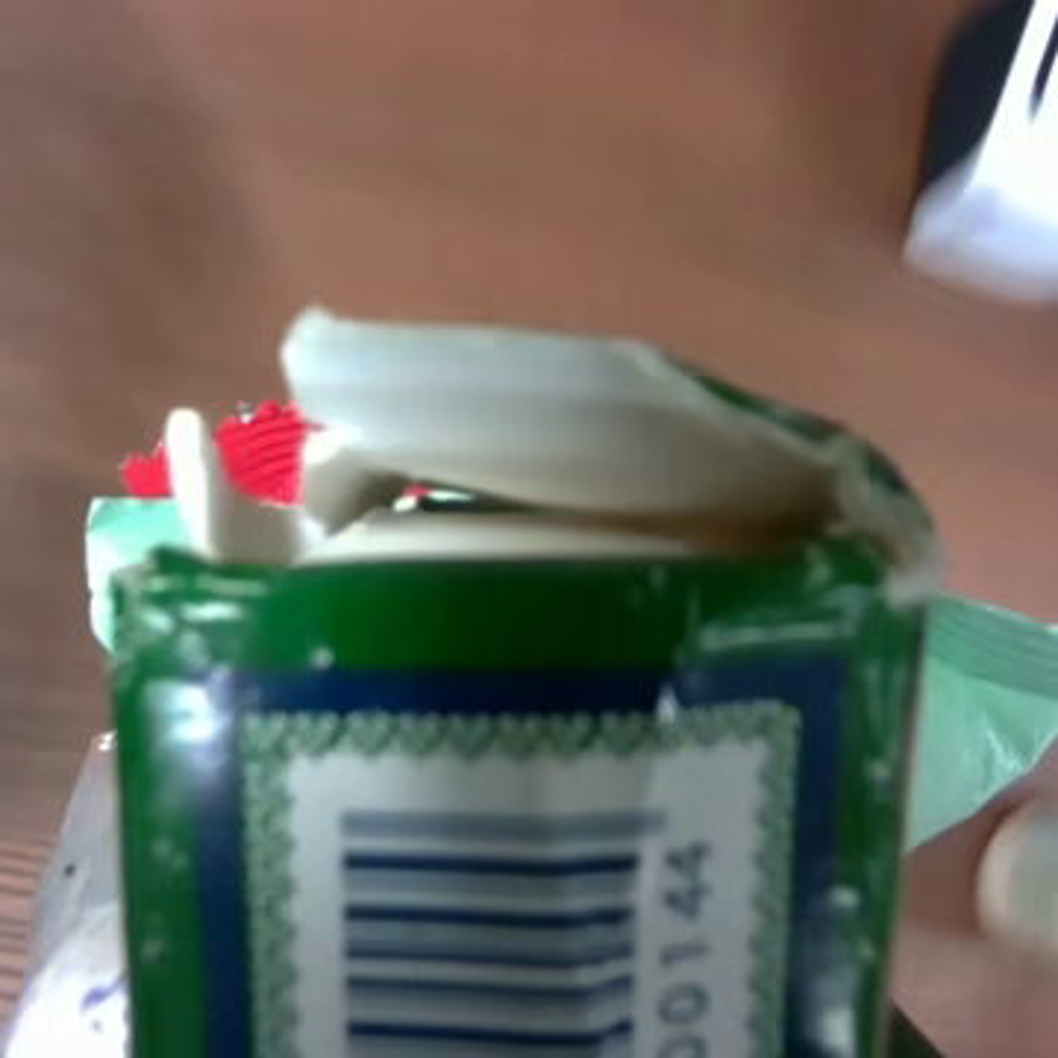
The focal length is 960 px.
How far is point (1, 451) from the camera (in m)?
0.330
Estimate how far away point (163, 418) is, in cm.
34.5
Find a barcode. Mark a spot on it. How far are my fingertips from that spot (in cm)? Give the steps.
Where the fingertips would meet: pixel (485, 869), depth: about 9.5 cm
Barcode: pixel (489, 897), depth: about 5.5 cm
Forward = object depth - fingertip depth = 5.5 - 9.5 = -4.0 cm
Right of the fingertips: about 0.1 cm
Down from the fingertips: about -1.3 cm
Distance = sqrt(forward^2 + right^2 + down^2) = sqrt((-4.0)^2 + 0.1^2 + (-1.3)^2) = 4.2 cm
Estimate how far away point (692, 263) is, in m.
0.403
